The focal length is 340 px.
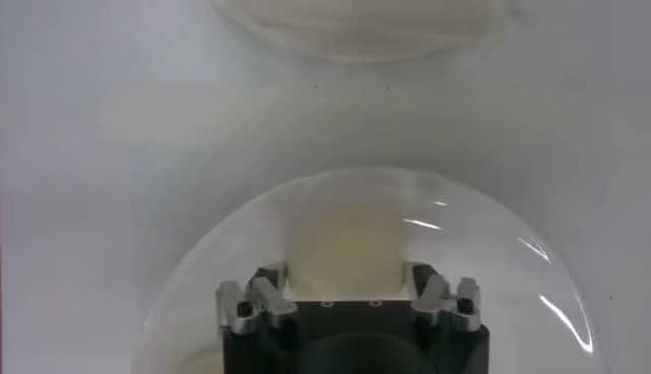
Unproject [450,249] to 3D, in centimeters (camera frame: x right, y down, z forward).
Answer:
(8.4, 3.9, 23.1)

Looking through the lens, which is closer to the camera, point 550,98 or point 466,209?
point 466,209

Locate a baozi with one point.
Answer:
(349, 244)

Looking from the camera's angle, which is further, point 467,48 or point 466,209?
point 467,48

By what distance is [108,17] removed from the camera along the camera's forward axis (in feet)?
0.757

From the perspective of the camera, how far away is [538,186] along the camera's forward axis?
0.804ft

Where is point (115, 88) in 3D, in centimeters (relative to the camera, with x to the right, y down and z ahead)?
(-14.8, -7.3, 23.1)

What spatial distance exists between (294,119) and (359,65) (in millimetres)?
60

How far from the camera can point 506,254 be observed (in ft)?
0.746

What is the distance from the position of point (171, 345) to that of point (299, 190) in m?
0.131

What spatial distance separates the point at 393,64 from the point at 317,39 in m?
0.056

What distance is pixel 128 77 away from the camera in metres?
0.232

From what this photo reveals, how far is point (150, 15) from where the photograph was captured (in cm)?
23.2

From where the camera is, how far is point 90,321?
9.17 inches

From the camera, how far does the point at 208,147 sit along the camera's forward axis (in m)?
0.235

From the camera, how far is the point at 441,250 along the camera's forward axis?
232 mm

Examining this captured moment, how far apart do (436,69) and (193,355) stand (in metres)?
0.260
